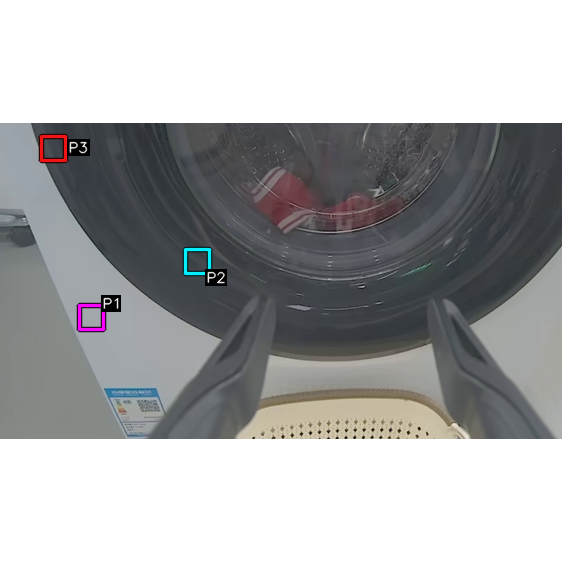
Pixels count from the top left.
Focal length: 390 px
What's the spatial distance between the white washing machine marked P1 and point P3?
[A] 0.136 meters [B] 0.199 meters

[B] 0.199 meters

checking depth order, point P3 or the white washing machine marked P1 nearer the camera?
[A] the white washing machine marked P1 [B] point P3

[B] point P3

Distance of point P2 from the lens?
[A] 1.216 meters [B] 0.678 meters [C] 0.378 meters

[C] 0.378 meters

